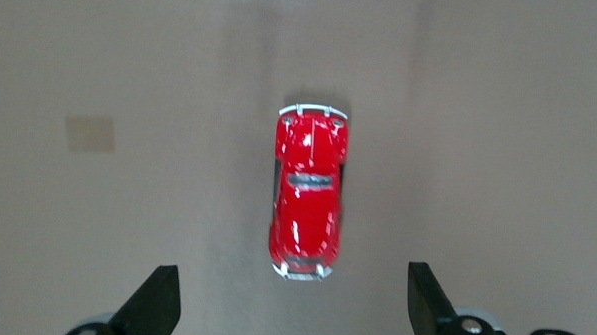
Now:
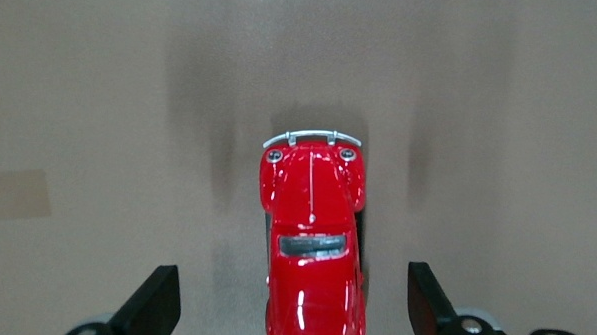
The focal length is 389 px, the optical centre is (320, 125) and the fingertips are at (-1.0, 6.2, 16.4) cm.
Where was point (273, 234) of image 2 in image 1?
[283, 173]
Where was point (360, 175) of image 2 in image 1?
[345, 139]
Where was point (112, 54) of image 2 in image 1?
[174, 38]
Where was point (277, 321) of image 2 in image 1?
[278, 233]
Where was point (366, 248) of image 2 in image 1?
[344, 193]
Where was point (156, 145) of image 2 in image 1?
[199, 107]
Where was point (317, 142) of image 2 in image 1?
[317, 113]
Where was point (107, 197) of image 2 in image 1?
[158, 142]
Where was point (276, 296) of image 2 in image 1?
[280, 216]
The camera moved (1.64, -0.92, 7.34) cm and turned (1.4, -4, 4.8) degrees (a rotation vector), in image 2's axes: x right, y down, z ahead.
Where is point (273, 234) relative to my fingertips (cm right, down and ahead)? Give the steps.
In image 1: (283, 173)
Lens distortion: small
Without the rotation = (283, 173) rotated by (-1.4, 4, -4.8) degrees = (315, 184)
Parallax in y = 184 - 234 = -50 px
Pixels from centre = 184 - 125 = 59 px
Depth = (focal length × move down - pixels from centre × move ahead) / parallax = (389 × (-0.92) - 59 × 7.34) / (-50) = (-357.88 - 433.06) / (-50) = -790.94 / (-50) = 15.8 cm
Right of the camera = (x - centre x) × depth / focal length = (273 - 320) × 15.8 / 389 = -1.9 cm
Down from the camera = (y - centre y) × depth / focal length = (234 - 125) × 15.8 / 389 = 4.4 cm
Offset = (right, down, depth) - fingertips = (-1.9, 4.4, 15.8) - (-1.0, 6.2, 16.4) = (-0.9, -1.8, -0.6) cm
If I closed now, would that point be between the fingertips? no
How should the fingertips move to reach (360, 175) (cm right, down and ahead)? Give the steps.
In image 1: (345, 139)
Lens distortion: small
Without the rotation = (345, 139) rotated by (-1.4, 4, -4.8) degrees = (374, 145)
Parallax in y = 145 - 175 = -30 px
Pixels from centre = 145 - 125 = 20 px
Depth = (focal length × move down - pixels from centre × move ahead) / parallax = (389 × (-0.92) - 20 × 7.34) / (-30) = (-357.88 - 146.8) / (-30) = -504.68 / (-30) = 16.8 cm
Right of the camera = (x - centre x) × depth / focal length = (360 - 320) × 16.8 / 389 = 1.7 cm
Down from the camera = (y - centre y) × depth / focal length = (175 - 125) × 16.8 / 389 = 2.2 cm
Offset = (right, down, depth) - fingertips = (1.7, 2.2, 16.8) - (-1.0, 6.2, 16.4) = (2.7, -4.0, 0.4) cm
If I closed now, would that point be between the fingertips? no
